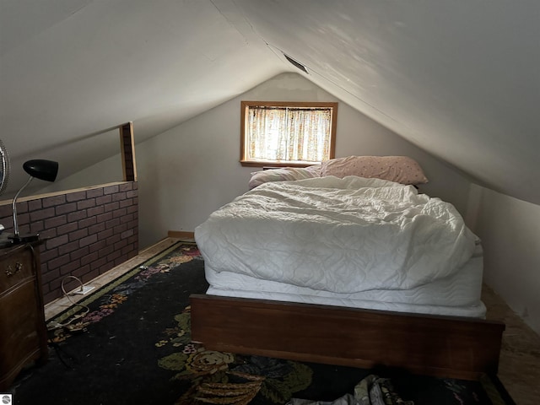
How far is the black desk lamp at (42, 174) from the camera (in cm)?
155.8
